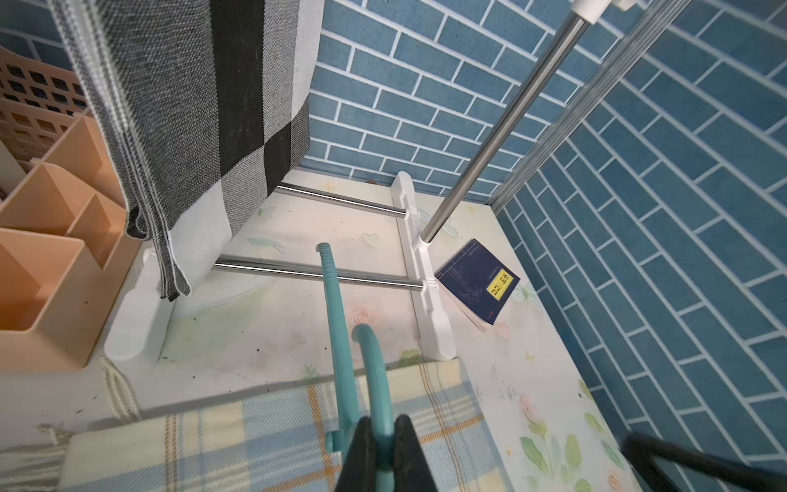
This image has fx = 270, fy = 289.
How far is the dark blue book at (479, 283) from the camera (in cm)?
51.3
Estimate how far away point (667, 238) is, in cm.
46.2
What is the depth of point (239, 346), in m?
0.334
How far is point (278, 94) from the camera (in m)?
0.300
